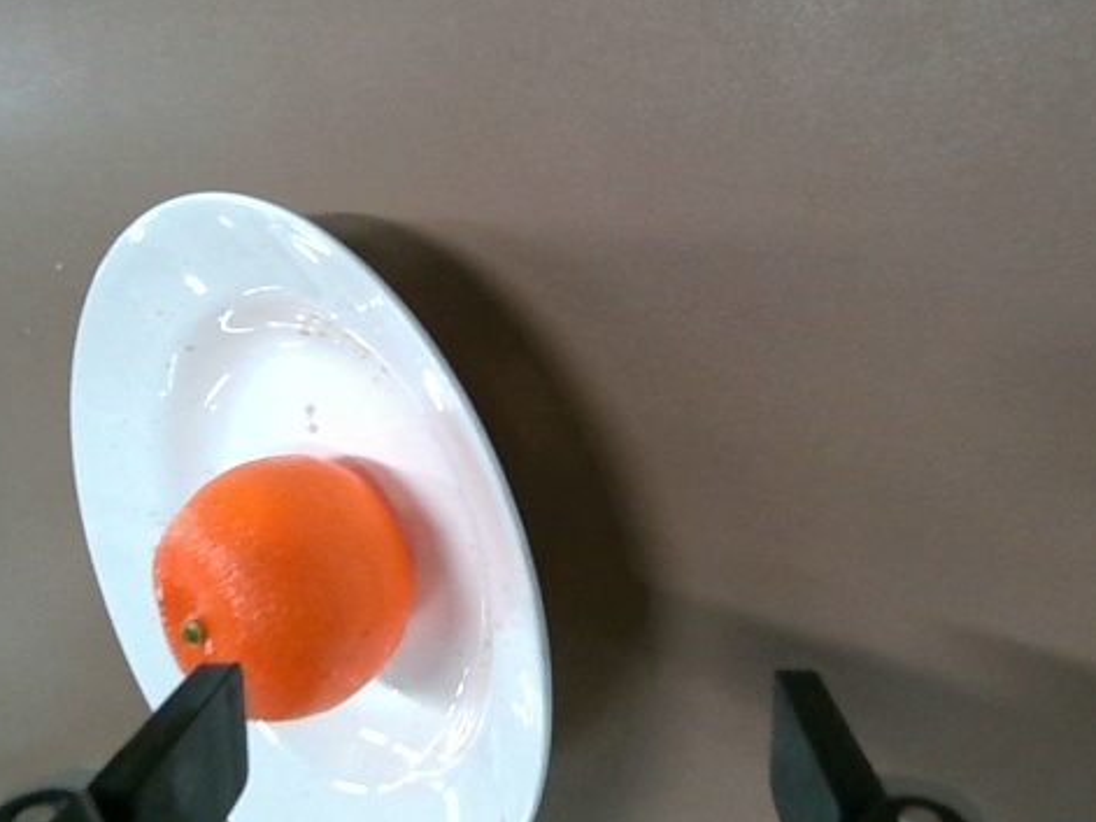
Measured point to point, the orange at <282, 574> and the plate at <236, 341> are 9.2 centimeters apart.
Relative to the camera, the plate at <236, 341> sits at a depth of 29.0 centimeters.
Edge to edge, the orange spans 6.8 centimeters.
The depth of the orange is 23.1 centimeters.
